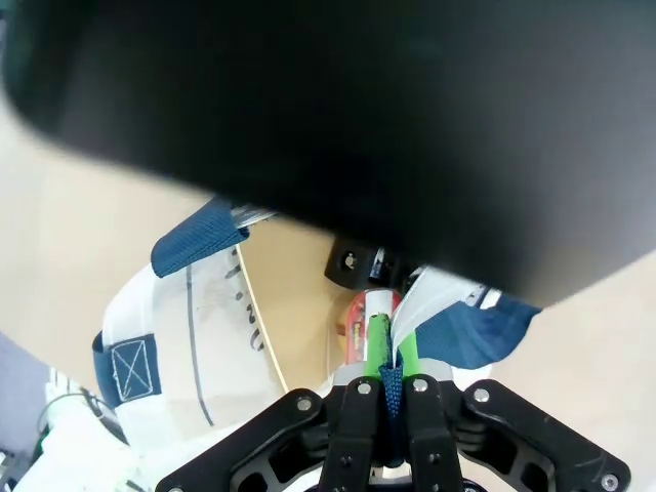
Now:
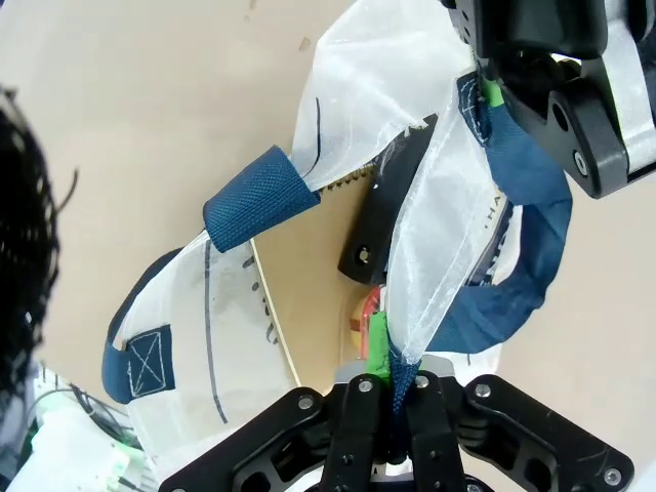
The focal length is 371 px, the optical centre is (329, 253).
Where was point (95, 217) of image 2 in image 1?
[102, 233]
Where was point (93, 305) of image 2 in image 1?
[103, 316]
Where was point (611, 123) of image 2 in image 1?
moved
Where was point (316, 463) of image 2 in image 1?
on the gripper
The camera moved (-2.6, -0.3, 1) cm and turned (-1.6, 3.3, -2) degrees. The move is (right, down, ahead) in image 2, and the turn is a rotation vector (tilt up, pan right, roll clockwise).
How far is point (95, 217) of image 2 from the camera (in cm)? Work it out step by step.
Match in image 1: (102, 233)
Lens distortion: too large to triangulate
Depth ≈ 29.0 cm
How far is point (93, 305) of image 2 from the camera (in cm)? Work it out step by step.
Match in image 1: (103, 316)
Lens distortion: too large to triangulate
Depth ≈ 31.2 cm
